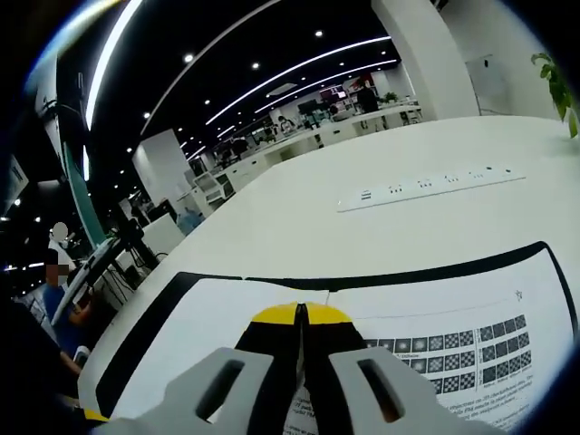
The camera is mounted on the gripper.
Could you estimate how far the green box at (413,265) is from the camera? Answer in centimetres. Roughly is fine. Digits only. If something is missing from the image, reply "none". none
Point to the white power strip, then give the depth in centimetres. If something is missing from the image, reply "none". (426,186), 21cm
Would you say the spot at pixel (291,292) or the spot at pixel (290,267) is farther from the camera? spot at pixel (290,267)
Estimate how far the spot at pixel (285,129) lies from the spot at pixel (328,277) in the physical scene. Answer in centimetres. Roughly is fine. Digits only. 573
